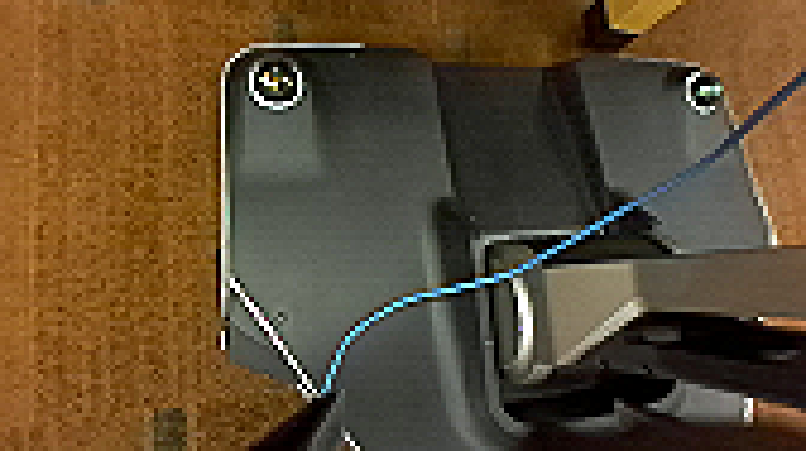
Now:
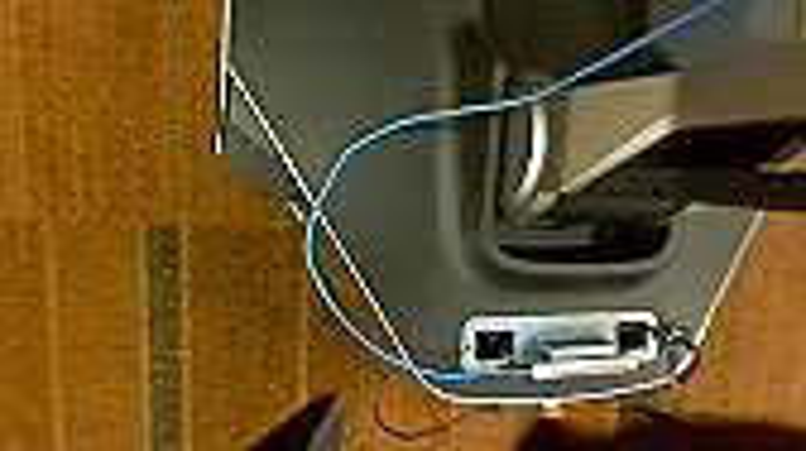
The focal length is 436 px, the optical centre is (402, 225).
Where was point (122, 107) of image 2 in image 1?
[130, 299]
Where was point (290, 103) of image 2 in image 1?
[288, 300]
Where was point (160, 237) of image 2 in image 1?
[167, 424]
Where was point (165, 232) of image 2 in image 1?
[171, 418]
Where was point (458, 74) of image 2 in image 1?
[440, 250]
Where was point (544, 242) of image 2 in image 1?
[549, 391]
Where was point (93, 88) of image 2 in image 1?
[103, 285]
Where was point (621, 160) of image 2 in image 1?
[603, 338]
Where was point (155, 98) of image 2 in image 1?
[161, 285]
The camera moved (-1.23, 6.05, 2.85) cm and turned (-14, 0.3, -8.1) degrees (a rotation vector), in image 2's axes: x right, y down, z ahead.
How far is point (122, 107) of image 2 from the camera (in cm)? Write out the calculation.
Same point in image 1: (130, 299)
Lens distortion: small
Without the rotation = (130, 299) rotated by (14, -0.3, 8.1) degrees = (127, 153)
Disparity in y = 153 - 107 = 46 px
Pixels from centre = 153 - 225 = -72 px
Depth = (focal length * move down - pixels from centre * move ahead) / disparity = (436 * 6.05 - (-72) * 2.85) / 46 = (2637.8 - (-205.2)) / 46 = 2843 / 46 = 61.8 cm
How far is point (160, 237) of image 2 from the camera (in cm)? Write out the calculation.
Same point in image 1: (167, 424)
Lens distortion: small
Without the rotation = (167, 424) rotated by (14, -0.3, 8.1) degrees = (163, 275)
Disparity in y = 275 - 237 = 38 px
Pixels from centre = 275 - 225 = 50 px
Depth = (focal length * move down - pixels from centre * move ahead) / disparity = (436 * 6.05 - 50 * 2.85) / 38 = (2637.8 - 142.5) / 38 = 2495.3 / 38 = 65.7 cm
